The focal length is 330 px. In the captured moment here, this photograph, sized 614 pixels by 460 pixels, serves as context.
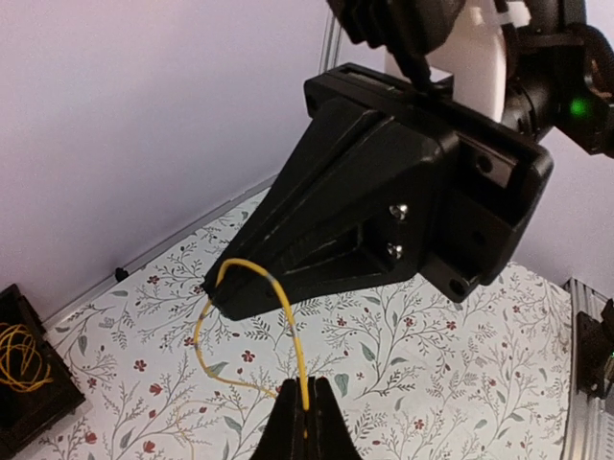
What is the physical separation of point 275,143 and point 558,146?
60.7 cm

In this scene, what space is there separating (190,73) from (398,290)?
47.4 cm

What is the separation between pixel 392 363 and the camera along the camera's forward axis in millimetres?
410

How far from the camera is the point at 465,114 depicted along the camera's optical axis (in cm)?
9.6

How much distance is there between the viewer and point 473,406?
360 mm

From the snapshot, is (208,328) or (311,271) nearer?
(311,271)

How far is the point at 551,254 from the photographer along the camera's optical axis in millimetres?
603

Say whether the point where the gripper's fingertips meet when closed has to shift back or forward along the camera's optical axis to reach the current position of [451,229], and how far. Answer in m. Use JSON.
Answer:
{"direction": "forward", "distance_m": 0.019}

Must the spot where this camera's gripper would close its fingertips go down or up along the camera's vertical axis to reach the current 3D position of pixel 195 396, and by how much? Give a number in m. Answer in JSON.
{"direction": "down", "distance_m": 0.153}

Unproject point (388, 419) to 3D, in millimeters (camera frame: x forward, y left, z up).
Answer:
(346, -103, -239)

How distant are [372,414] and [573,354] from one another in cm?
41.8

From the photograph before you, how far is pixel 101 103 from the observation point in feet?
1.108

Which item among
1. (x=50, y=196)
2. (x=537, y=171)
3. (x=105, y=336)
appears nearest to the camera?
(x=537, y=171)

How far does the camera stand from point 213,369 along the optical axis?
37.3 cm

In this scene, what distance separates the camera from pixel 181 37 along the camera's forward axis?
0.386 m

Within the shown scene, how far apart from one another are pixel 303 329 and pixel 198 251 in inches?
8.64

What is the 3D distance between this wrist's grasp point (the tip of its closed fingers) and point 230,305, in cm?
3.6

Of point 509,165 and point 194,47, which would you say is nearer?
point 509,165

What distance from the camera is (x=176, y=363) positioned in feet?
1.210

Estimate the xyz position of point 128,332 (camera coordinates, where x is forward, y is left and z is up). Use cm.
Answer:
(38.8, 24.1, -14.6)

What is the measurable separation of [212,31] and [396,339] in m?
0.534

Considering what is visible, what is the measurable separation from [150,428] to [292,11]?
0.702m

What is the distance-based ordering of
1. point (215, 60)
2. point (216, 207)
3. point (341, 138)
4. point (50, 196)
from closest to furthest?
point (341, 138) < point (50, 196) < point (215, 60) < point (216, 207)

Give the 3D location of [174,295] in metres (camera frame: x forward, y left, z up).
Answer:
(0.448, 0.191, -0.103)

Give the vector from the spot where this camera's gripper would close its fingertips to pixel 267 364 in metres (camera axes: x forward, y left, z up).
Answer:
(0.296, 0.047, -0.126)

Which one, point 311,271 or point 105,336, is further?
point 105,336

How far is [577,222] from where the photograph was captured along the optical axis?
0.537m
